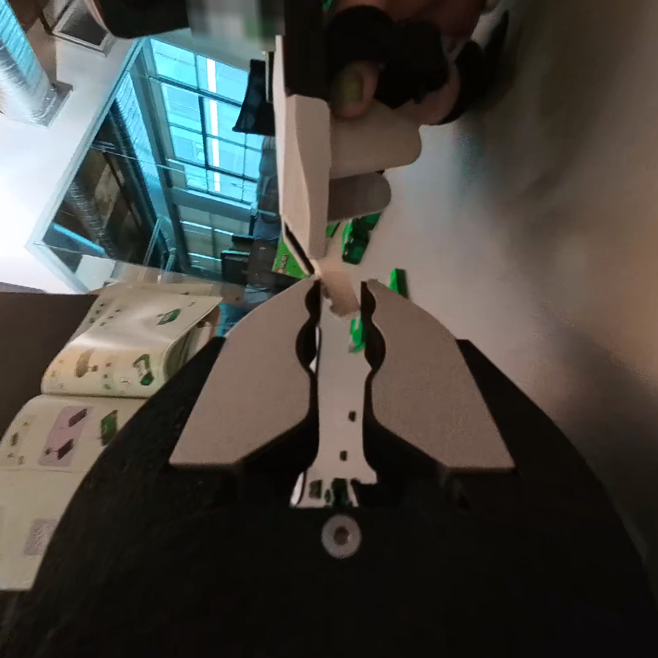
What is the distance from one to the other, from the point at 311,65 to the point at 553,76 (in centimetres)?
9.9

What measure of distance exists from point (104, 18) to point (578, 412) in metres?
0.246

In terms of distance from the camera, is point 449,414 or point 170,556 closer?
point 170,556

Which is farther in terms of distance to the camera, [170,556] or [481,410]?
[481,410]

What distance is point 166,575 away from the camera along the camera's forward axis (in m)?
0.049

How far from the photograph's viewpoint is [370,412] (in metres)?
0.075

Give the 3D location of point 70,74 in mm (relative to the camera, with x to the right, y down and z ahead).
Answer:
(-2277, -2268, 2823)

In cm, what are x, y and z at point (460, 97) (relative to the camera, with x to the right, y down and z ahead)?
(6.6, -11.7, 15.6)

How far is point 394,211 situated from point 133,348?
362 mm

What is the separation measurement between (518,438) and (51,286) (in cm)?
404.4

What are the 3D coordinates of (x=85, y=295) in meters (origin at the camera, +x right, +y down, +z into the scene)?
(-0.386, -0.057, 0.535)

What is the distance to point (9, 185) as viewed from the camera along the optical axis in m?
2.455

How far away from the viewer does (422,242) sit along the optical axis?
21.1 cm

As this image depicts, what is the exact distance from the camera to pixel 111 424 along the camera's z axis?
16.02 inches

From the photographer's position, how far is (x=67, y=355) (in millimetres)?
455

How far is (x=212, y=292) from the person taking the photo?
53.3 centimetres

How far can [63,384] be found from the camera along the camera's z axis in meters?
0.440

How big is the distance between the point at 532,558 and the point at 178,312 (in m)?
0.501

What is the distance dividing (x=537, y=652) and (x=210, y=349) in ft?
0.273

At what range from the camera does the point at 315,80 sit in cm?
10.7
